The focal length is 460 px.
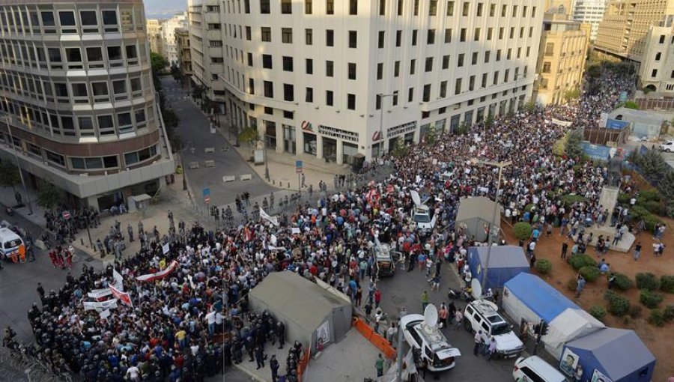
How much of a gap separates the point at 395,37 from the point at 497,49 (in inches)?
932

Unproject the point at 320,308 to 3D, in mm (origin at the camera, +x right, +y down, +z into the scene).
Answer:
(-694, 5049, 19953)

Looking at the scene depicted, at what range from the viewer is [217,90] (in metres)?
71.7

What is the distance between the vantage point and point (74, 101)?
3306 centimetres

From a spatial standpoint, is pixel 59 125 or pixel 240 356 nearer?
pixel 240 356

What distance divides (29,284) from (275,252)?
1393cm

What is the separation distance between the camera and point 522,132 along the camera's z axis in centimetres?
5303

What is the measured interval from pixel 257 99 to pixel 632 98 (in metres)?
65.6

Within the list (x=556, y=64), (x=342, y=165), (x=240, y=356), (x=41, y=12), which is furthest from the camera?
(x=556, y=64)

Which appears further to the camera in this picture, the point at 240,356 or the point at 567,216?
the point at 567,216

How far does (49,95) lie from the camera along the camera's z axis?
3350 centimetres

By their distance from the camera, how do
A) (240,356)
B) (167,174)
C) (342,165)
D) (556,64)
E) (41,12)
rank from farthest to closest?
(556,64)
(342,165)
(167,174)
(41,12)
(240,356)

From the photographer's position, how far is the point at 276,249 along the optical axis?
25.7 m

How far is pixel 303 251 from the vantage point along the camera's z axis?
26000 millimetres

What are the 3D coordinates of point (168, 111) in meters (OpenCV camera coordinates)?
(-21.56, -10.18, 59.12)

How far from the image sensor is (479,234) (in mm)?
29234

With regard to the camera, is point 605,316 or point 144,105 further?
point 144,105

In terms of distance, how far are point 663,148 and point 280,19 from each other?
43.8 m

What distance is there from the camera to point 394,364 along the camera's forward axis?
60.6ft

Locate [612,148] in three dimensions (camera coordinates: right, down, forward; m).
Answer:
(25.75, -3.95, 43.22)

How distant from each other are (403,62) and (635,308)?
30.3 metres

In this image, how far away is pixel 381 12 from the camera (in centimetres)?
4153

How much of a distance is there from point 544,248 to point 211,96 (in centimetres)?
5805
